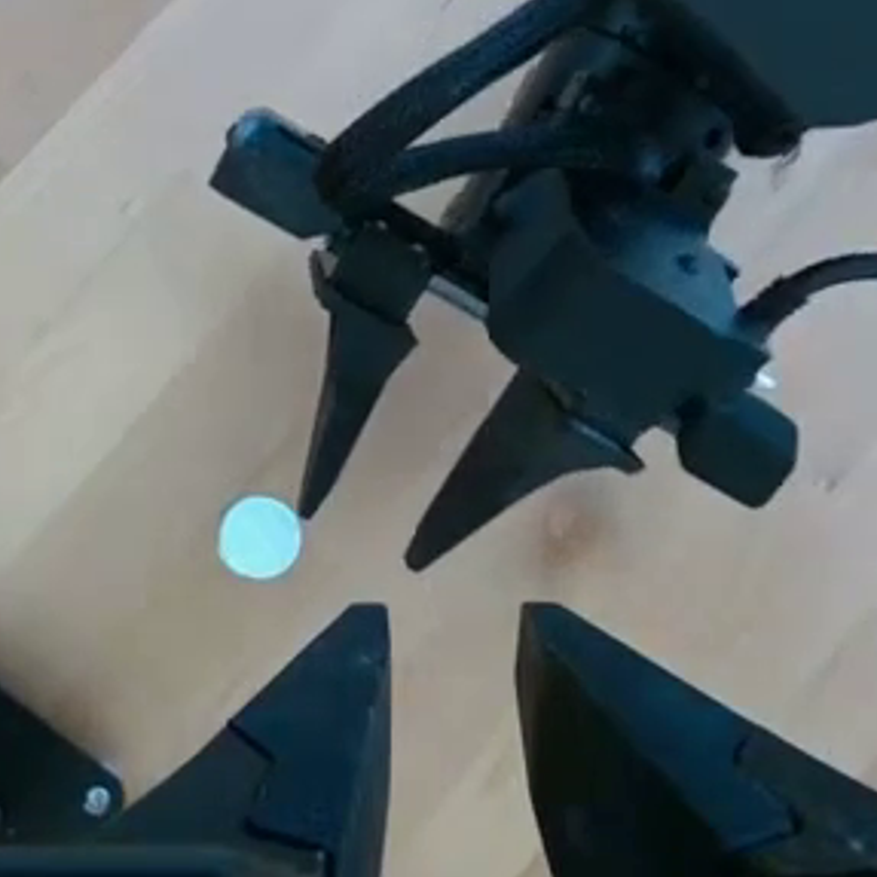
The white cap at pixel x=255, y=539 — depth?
0.379 m
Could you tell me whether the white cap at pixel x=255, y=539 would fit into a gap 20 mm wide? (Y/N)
N
